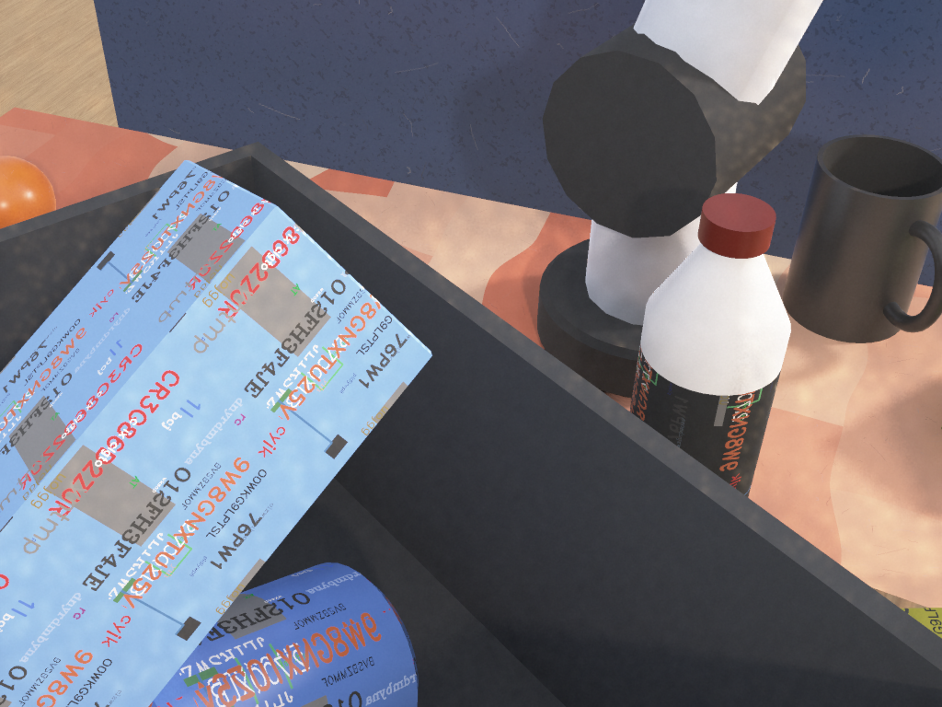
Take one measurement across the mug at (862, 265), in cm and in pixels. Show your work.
True span ≈ 12.7 cm
Edges: (862, 134), (862, 342)
Apparent span = 342 − 134 = 208 px
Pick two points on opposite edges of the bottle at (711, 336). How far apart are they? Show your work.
True span ≈ 6.1 cm
Edges: (644, 319), (784, 355)
Apparent span = √((784 − 644)² + (355 − 319)²) = 145 px
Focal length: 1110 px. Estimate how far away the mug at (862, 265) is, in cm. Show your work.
Depth = focal length × true span / apparent span = 1110 × 12.7 / 208 = 67.8 cm
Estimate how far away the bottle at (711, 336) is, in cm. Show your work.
Depth = focal length × true span / apparent span = 1110 × 6.1 / 145 = 46.7 cm
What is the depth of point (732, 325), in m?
0.46
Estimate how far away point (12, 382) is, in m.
0.32
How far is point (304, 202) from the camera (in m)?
0.48
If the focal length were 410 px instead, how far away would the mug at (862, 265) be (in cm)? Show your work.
Depth = focal length × true span / apparent span = 410 × 12.7 / 208 = 25.0 cm
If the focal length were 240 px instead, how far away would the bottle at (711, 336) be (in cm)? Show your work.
Depth = focal length × true span / apparent span = 240 × 6.1 / 145 = 10.1 cm
